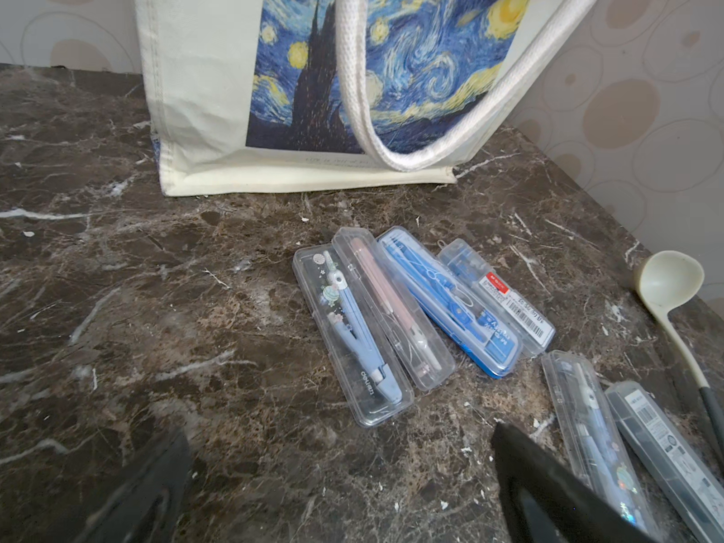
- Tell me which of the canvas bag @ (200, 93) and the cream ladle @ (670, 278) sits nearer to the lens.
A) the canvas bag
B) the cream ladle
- A) the canvas bag
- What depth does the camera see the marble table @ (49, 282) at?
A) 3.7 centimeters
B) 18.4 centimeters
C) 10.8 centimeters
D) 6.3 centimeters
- B) 18.4 centimeters
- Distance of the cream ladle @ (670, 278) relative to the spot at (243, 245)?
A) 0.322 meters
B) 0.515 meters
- B) 0.515 meters
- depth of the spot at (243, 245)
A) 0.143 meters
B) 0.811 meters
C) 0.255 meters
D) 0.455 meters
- C) 0.255 meters
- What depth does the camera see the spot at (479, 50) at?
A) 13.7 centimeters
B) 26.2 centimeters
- B) 26.2 centimeters
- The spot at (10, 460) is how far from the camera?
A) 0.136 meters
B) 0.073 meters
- A) 0.136 meters
